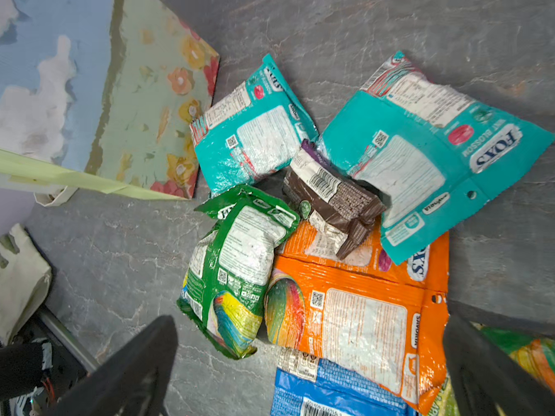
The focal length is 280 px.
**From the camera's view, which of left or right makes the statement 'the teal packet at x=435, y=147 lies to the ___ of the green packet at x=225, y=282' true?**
right

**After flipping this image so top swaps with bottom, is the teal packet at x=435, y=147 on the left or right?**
right

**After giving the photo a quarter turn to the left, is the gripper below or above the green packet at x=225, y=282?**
above

